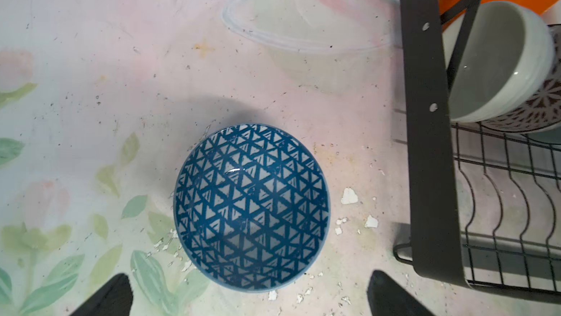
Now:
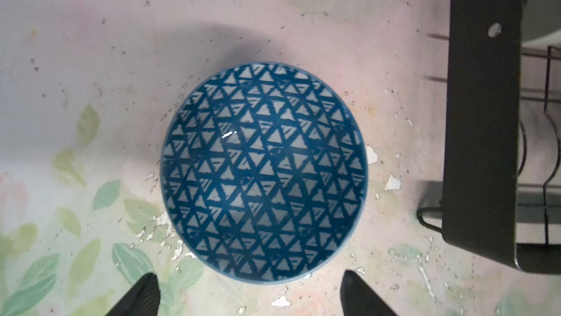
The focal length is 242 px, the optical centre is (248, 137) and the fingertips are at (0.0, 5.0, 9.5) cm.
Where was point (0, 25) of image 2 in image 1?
[79, 70]
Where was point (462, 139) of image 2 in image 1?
[420, 184]
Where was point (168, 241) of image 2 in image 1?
[180, 253]
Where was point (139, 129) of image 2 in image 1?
[169, 156]
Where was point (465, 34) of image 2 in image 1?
[416, 109]
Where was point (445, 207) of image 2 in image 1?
[413, 241]
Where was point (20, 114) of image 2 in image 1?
[79, 135]
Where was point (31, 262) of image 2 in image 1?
[59, 260]
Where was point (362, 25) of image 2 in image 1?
[343, 97]
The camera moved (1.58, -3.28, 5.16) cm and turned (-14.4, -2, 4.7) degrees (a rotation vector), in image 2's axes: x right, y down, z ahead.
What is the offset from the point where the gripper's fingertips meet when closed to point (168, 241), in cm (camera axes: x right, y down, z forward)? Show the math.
Same point in image 1: (180, 253)
Lens distortion: small
Corrected for the turn = (180, 253) rotated by (14.4, 2, -4.7) degrees = (201, 189)
Disparity in y = 189 - 241 = -52 px
Pixels from centre = 189 - 137 = 52 px
Depth = (focal length * move down - pixels from centre * move ahead) / disparity = (242 * (-3.28) - 52 * 5.16) / (-52) = (-793.76 - 268.32) / (-52) = -1062.08 / (-52) = 20.4 cm
Right of the camera: about -6.7 cm
Down from the camera: about 8.1 cm
From the fingertips = (right, down, depth) - fingertips = (-6.7, 8.1, 20.4) - (0.0, 5.0, 9.5) = (-6.7, 3.1, 10.9) cm
If I closed now, would that point be between the fingertips? no
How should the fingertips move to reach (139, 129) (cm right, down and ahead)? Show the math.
Same point in image 1: (169, 156)
Lens distortion: small
Corrected for the turn = (169, 156) rotated by (14.4, 2, -4.7) degrees = (177, 101)
Disparity in x = 177 - 139 = 38 px
Pixels from centre = 177 - 248 = -71 px
Depth = (focal length * move right - pixels from centre * move ahead) / disparity = (242 * 1.58 - (-71) * 5.16) / 38 = (382.36 - (-366.36)) / 38 = 748.72 / 38 = 19.7 cm
Right of the camera = (x - centre x) * depth / focal length = (139 - 248) * 19.7 / 242 = -8.9 cm
Down from the camera = (y - centre y) * depth / focal length = (129 - 137) * 19.7 / 242 = -0.7 cm
From the fingertips = (right, down, depth) - fingertips = (-8.9, -0.7, 19.7) - (0.0, 5.0, 9.5) = (-8.9, -5.7, 10.2) cm
If I closed now, would that point be between the fingertips? no
